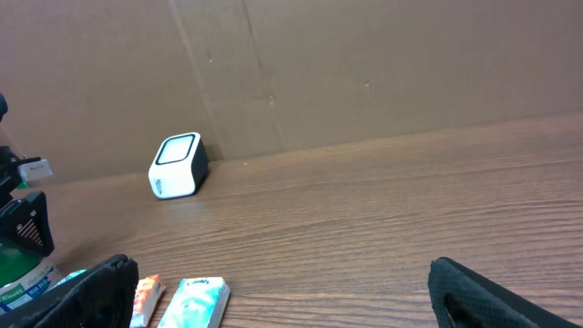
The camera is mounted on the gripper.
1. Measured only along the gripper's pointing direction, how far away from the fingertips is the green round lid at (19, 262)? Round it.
Approximately 7 in.
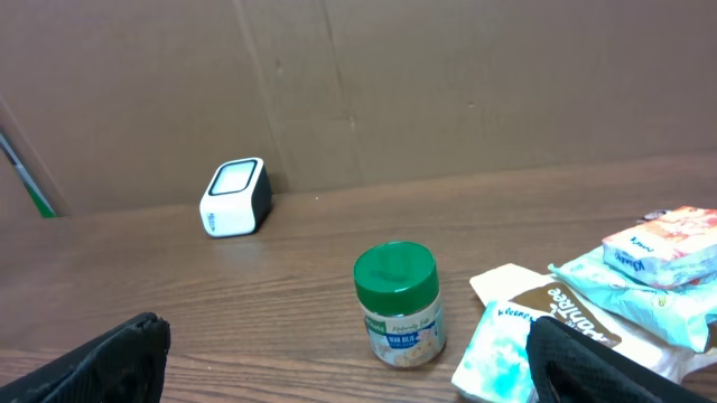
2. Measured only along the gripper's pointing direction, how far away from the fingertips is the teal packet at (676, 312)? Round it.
Approximately 4 in.
